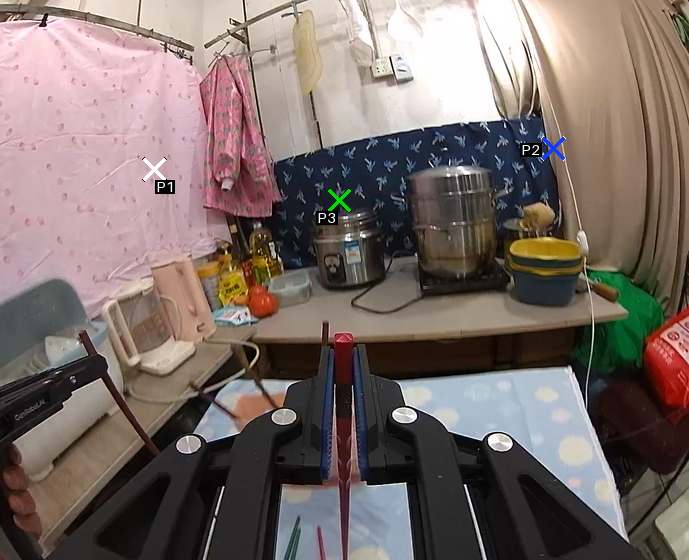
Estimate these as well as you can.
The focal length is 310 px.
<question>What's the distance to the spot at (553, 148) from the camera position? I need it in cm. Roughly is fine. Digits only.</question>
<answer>84</answer>
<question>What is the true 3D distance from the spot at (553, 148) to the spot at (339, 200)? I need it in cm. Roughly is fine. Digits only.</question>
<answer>88</answer>
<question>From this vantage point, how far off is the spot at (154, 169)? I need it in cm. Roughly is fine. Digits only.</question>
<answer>93</answer>
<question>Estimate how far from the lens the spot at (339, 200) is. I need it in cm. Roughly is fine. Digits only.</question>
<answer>127</answer>
